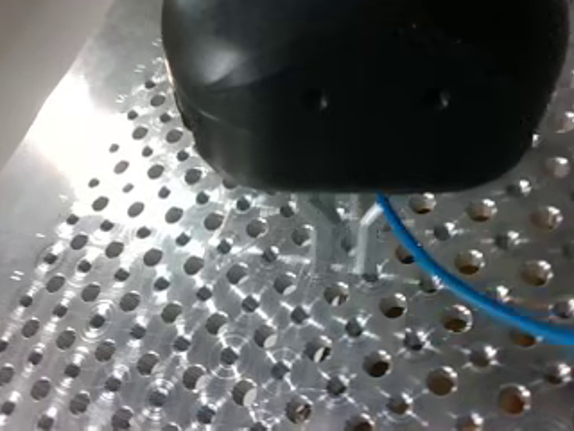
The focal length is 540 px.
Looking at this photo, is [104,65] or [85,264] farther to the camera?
[104,65]

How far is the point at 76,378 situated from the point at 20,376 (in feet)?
0.086

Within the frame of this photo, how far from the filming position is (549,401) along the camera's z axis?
15.1cm

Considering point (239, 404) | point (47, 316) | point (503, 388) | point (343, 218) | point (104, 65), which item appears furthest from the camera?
point (104, 65)

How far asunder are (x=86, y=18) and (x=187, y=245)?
7.67 inches

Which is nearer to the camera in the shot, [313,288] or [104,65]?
[313,288]

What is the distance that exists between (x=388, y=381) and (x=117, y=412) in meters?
0.095

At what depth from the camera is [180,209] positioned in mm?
232

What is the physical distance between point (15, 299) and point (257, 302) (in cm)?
11.1

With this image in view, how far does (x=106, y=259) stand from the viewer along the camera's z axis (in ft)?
0.754

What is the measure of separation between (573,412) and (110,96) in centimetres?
24.7

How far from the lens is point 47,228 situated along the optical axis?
0.821 ft

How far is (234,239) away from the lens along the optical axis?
21.5 centimetres

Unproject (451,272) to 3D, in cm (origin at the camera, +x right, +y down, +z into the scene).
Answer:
(5.4, 1.9, 17.9)

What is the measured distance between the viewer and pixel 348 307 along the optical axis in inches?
7.26

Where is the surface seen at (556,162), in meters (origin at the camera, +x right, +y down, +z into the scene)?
(0.093, -0.018, 0.186)

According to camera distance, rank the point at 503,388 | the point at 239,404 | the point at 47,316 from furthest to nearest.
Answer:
the point at 47,316
the point at 239,404
the point at 503,388

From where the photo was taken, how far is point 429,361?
167 mm

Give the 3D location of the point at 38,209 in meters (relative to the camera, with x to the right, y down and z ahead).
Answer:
(-0.116, -0.003, 0.259)

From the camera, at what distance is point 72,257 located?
0.777 feet

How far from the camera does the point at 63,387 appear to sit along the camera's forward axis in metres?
0.204

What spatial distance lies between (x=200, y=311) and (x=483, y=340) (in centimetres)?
10.0

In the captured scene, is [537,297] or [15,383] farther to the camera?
[15,383]
